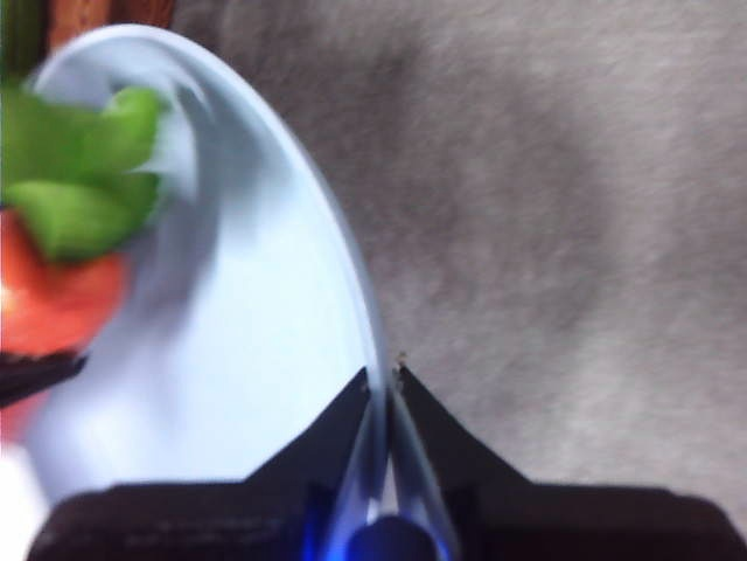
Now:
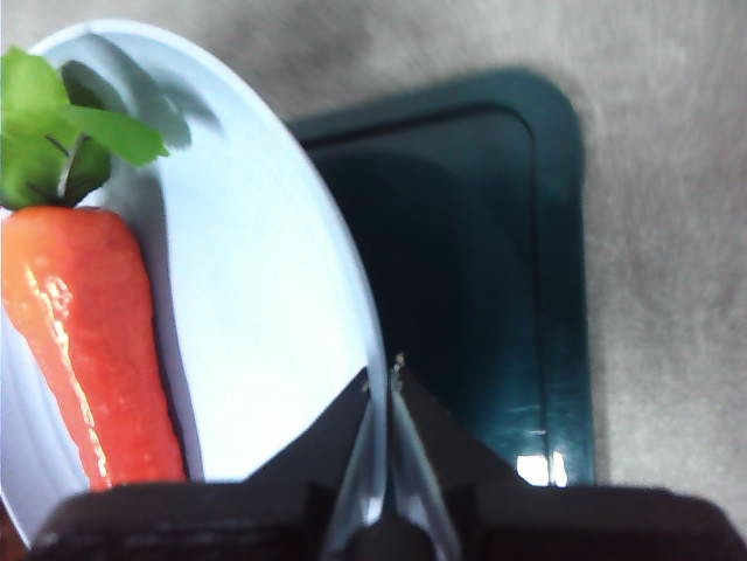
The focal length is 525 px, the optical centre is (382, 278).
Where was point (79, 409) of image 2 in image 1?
out of view
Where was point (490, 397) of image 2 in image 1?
out of view
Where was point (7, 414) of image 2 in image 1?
out of view
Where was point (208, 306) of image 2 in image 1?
out of view
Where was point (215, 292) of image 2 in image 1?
out of view
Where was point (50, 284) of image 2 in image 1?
out of view
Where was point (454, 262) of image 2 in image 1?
out of view
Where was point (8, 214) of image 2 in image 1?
out of view
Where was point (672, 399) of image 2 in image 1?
out of view
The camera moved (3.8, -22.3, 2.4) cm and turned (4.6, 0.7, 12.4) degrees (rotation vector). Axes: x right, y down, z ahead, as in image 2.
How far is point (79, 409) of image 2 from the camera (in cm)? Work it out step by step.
Same point in image 1: out of view, so can't triangulate
Depth ≈ 17.0 cm
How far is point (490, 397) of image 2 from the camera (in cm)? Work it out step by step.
Same point in image 1: out of view, so can't triangulate
Depth ≈ 16.2 cm
